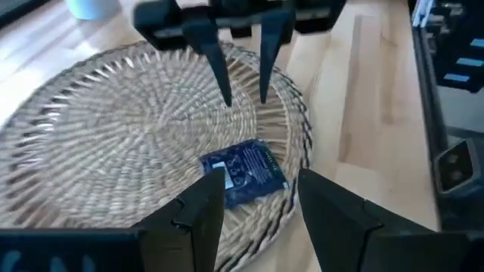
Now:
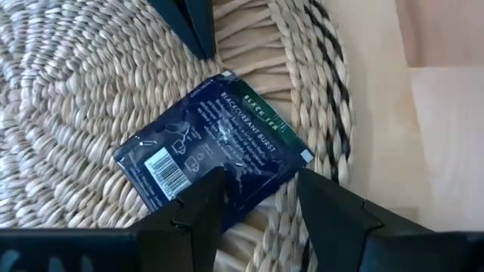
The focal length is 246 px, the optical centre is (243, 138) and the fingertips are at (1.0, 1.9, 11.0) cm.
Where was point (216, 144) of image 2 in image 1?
[247, 167]
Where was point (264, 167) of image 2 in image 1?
[265, 183]
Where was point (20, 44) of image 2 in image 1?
[164, 99]
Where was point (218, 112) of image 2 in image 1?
[251, 154]
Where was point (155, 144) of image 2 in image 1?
[217, 159]
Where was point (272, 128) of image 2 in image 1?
[273, 168]
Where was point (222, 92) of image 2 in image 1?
[256, 147]
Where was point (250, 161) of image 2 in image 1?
[260, 178]
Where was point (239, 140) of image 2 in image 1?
[257, 168]
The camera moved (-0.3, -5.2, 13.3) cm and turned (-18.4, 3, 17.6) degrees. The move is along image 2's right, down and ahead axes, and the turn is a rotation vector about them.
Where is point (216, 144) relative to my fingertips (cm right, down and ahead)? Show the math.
In image 1: (247, 167)
Lens distortion: small
Without the rotation = (247, 167) rotated by (18.4, -3, -17.6) degrees = (231, 88)
Parallax in y = 88 − 144 = -56 px
Pixels from centre = 88 − 138 = -50 px
Depth = (focal length × move down − pixels from centre × move ahead) / parallax = (246 × (-5.2) − (-50) × 13.3) / (-56) = (-1279.2 − (-665)) / (-56) = -614.2 / (-56) = 11.0 cm
Right of the camera = (x − centre x) × depth / focal length = (216 − 243) × 11.0 / 246 = -1.2 cm
Down from the camera = (y − centre y) × depth / focal length = (144 − 138) × 11.0 / 246 = 0.3 cm
From the fingertips = (right, down, depth) − fingertips = (-1.2, 0.3, 11.0) − (1.0, 1.9, 11.0) = (-2.2, -1.6, 0.0) cm
Is that point where the fingertips would close? maybe
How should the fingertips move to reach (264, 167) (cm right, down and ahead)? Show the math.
In image 1: (265, 183)
Lens distortion: small
Without the rotation = (265, 183) rotated by (18.4, -3, -17.6) degrees = (252, 98)
Parallax in y = 98 − 167 = -69 px
Pixels from centre = 98 − 138 = -40 px
Depth = (focal length × move down − pixels from centre × move ahead) / parallax = (246 × (-5.2) − (-40) × 13.3) / (-69) = (-1279.2 − (-532)) / (-69) = -747.2 / (-69) = 10.8 cm
Right of the camera = (x − centre x) × depth / focal length = (264 − 243) × 10.8 / 246 = 0.9 cm
Down from the camera = (y − centre y) × depth / focal length = (167 − 138) × 10.8 / 246 = 1.3 cm
From the fingertips = (right, down, depth) − fingertips = (0.9, 1.3, 10.8) − (1.0, 1.9, 11.0) = (-0.1, -0.6, -0.2) cm
Is that point where the fingertips would close? yes
